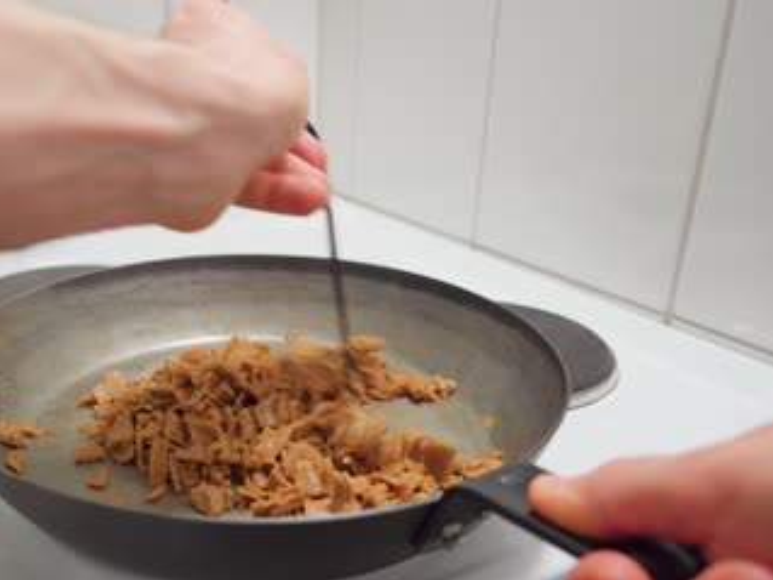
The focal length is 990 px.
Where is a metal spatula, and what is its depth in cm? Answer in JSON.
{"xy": [335, 268], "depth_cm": 52.6}
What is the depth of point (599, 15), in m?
0.577
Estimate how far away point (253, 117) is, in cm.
32.8
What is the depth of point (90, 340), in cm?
51.0
